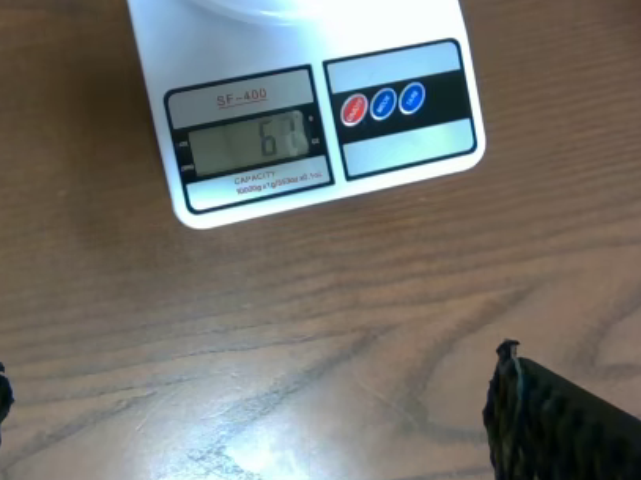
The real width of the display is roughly 20mm.
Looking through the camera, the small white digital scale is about 230mm away.
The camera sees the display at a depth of 225mm.
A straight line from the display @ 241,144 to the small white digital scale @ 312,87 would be 41mm long.
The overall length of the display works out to 50mm.
